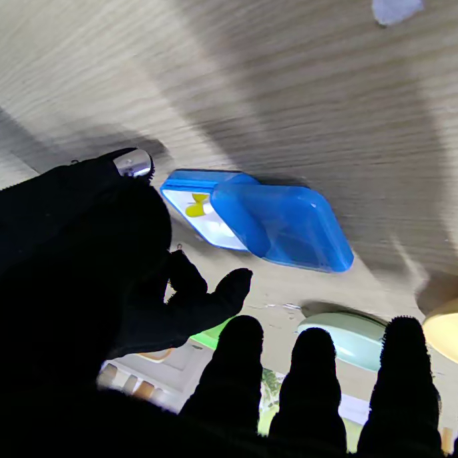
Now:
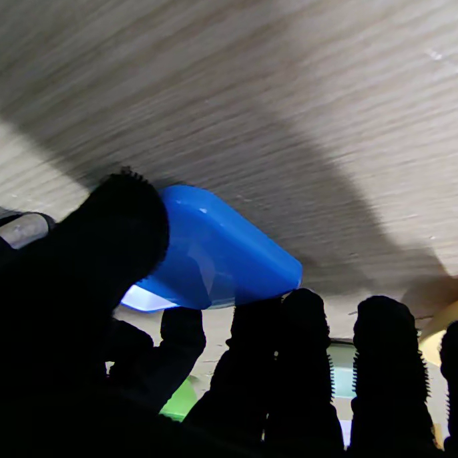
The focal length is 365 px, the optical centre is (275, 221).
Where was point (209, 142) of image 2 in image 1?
[290, 135]
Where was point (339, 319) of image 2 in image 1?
[367, 294]
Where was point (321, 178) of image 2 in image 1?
[365, 176]
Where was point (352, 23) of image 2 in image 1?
[396, 80]
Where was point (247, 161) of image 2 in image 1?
[314, 153]
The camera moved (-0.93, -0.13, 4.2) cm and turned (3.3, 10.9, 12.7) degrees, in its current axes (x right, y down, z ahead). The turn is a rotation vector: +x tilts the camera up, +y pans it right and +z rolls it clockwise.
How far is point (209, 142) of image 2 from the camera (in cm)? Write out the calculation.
Match in image 1: (290, 135)
Lens distortion: small
Without the rotation = (290, 135) rotated by (-3.3, -10.9, -12.7) degrees = (204, 162)
Shift in y = 162 - 142 = 20 px
Pixels from centre = 162 - 221 = -59 px
Depth = (focal length * move down - pixels from centre * move ahead) / shift = (365 * (-0.13) - (-59) * 4.2) / 20 = (-47.45 - (-247.8)) / 20 = 200.35 / 20 = 10.0 cm
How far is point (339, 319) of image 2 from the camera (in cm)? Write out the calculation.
Match in image 1: (367, 294)
Lens distortion: small
Without the rotation = (367, 294) rotated by (-3.3, -10.9, -12.7) degrees = (313, 299)
Shift in x = 313 - 339 = -26 px
Pixels from centre = 313 - 275 = 38 px
Depth = (focal length * move right - pixels from centre * move ahead) / shift = (365 * (-0.93) - 38 * 4.2) / (-26) = (-339.45 - 159.6) / (-26) = -499.05 / (-26) = 19.2 cm
